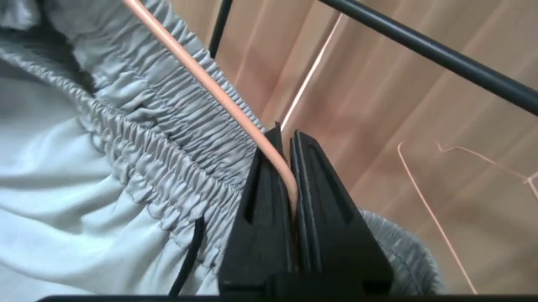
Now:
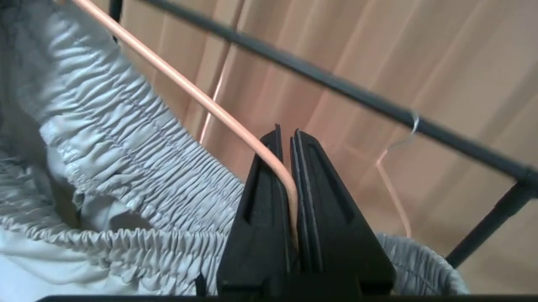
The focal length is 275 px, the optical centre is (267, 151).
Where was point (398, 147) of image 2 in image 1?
[516, 165]
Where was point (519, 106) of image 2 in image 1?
out of view
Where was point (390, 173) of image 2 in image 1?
[498, 193]
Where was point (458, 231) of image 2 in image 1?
out of view
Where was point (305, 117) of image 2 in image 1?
[403, 117]
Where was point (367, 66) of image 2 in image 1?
[498, 67]
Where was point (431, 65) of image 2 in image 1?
out of view
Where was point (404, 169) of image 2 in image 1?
[519, 192]
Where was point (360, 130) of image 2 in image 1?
[469, 139]
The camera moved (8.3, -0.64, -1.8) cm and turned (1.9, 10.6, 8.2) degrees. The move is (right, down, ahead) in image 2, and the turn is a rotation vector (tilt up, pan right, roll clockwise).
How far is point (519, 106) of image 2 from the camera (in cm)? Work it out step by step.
In image 1: out of view, so can't triangulate
Estimated depth ≈ 53.1 cm
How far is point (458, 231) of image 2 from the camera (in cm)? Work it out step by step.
In image 1: out of view, so can't triangulate
Estimated depth ≈ 68.9 cm
